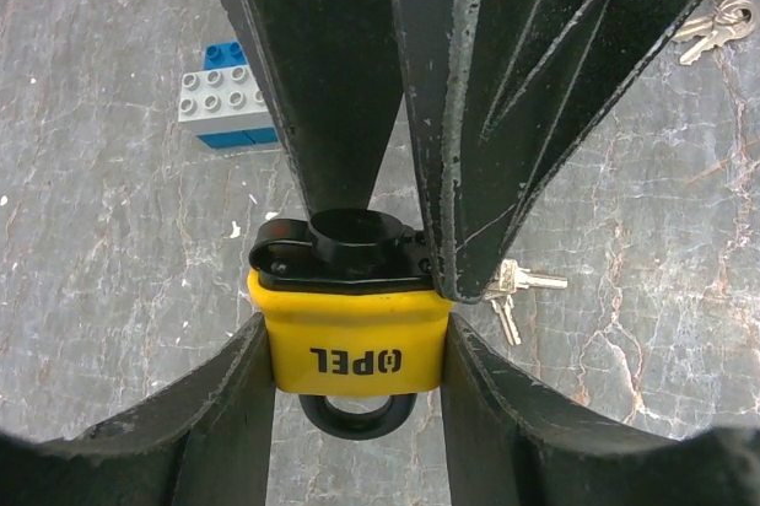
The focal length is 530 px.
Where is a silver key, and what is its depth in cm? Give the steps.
Position in the image: (505, 301)
Endpoints: (500, 297), (510, 344)
Apparent size = sqrt((510 - 500)**2 + (344 - 297)**2) = 48 px
Actual size ~ 2.4 cm
Depth = focal length * actual size / apparent size = 530 * 2.4 / 48 = 26.5 cm
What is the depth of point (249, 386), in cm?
10.3
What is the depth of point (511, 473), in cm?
7.3
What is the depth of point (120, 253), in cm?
35.2
